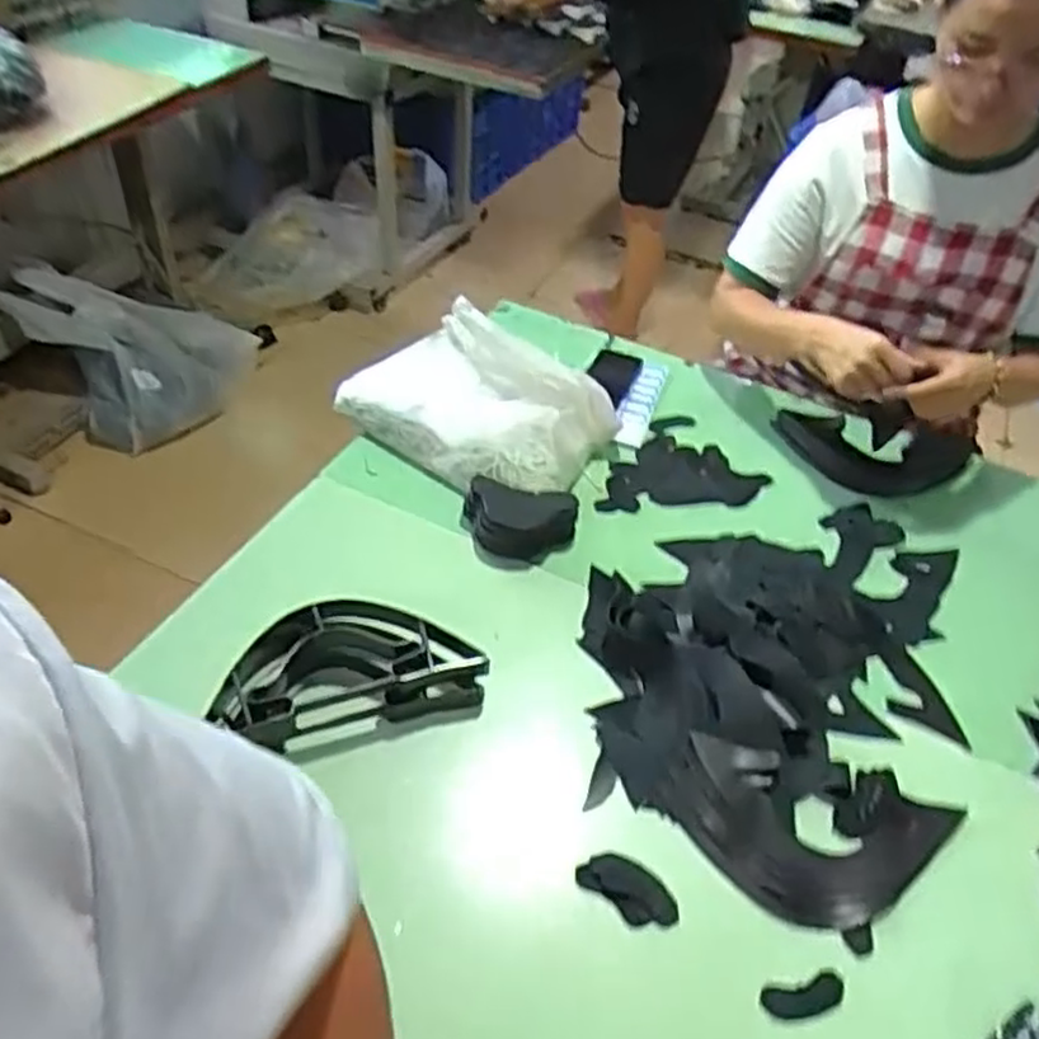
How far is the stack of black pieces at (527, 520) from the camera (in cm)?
105.5
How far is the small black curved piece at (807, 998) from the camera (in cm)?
73.1
